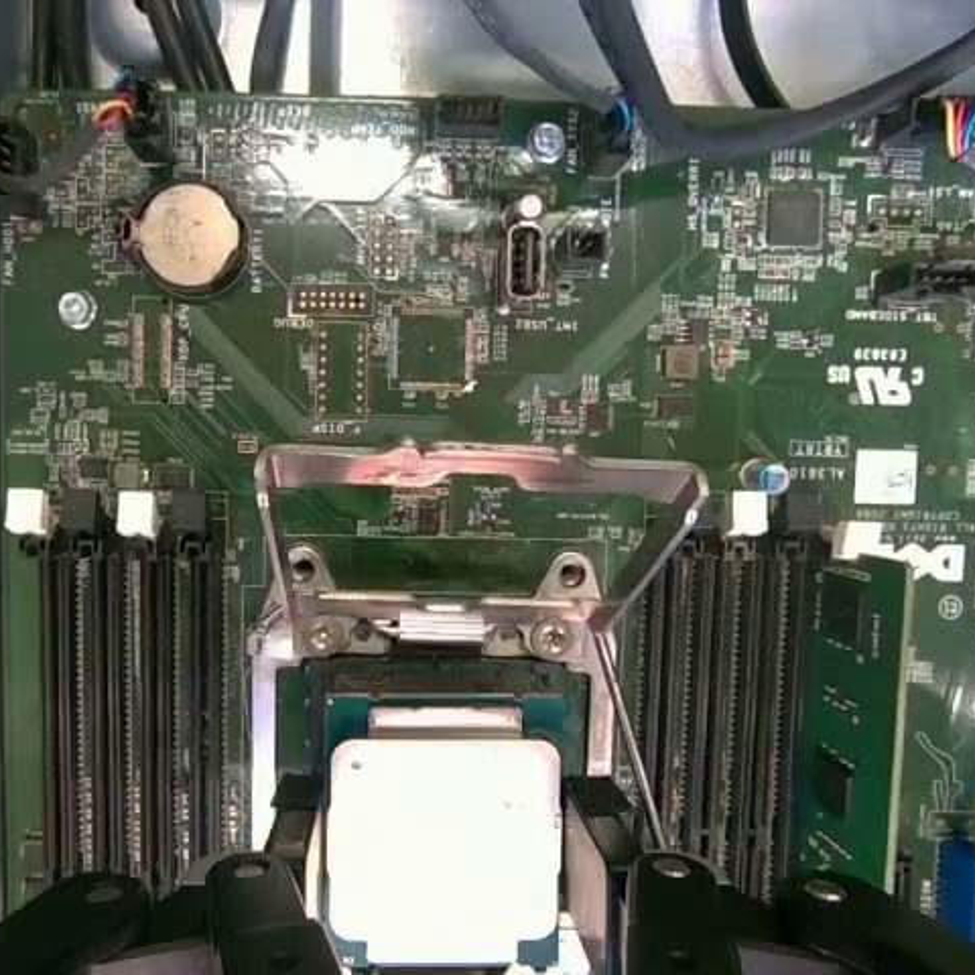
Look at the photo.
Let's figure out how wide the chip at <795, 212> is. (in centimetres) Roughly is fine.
About 1 centimetre across.
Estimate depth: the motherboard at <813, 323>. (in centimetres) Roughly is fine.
The motherboard at <813, 323> sits about 17 centimetres away.
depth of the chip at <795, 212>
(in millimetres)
166 millimetres from the camera.
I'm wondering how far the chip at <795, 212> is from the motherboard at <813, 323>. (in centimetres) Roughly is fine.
Roughly 2 centimetres.
